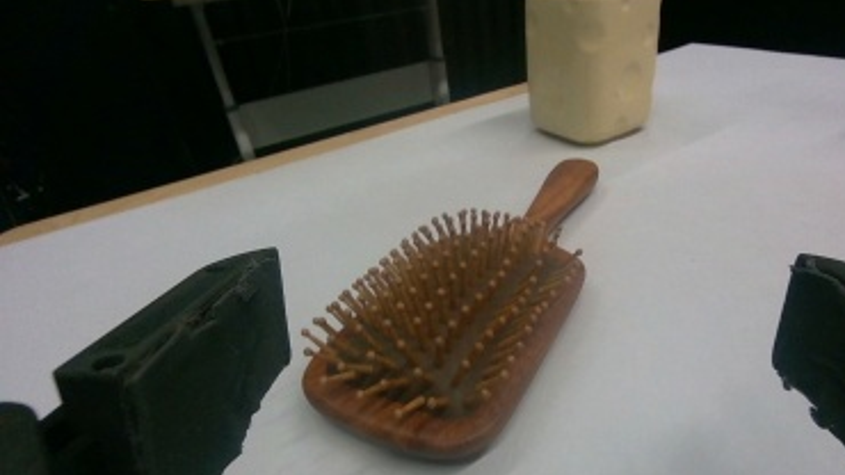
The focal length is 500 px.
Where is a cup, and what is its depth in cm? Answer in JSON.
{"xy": [592, 17], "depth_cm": 34.4}
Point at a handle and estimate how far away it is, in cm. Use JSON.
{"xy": [569, 181], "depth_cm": 30.9}
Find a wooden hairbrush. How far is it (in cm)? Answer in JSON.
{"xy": [432, 382], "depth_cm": 16.7}
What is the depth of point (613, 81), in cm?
37.2
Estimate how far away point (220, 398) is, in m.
0.071
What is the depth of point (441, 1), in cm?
179.1
